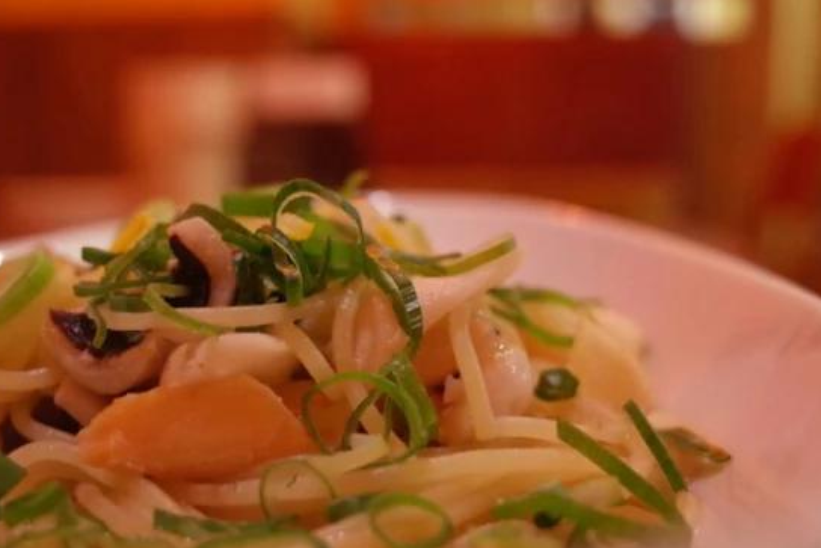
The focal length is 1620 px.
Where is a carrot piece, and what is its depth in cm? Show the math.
Position in the image: (195, 432)
Opposite edges: (77, 438), (301, 423)
Apparent size = √((301 − 77)² + (438 − 423)²) = 225 px
True size ≈ 4.1 cm
Distance = focal length × true size ÷ apparent size = 1620 × 4.1 ÷ 225 = 29.5 cm
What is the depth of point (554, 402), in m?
0.333
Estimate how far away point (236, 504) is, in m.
0.293
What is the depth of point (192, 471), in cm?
29.6
